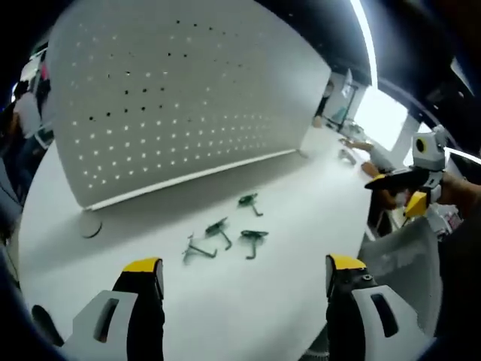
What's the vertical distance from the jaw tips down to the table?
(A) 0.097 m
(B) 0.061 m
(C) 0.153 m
A
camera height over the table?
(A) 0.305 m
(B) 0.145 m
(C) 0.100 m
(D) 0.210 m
D
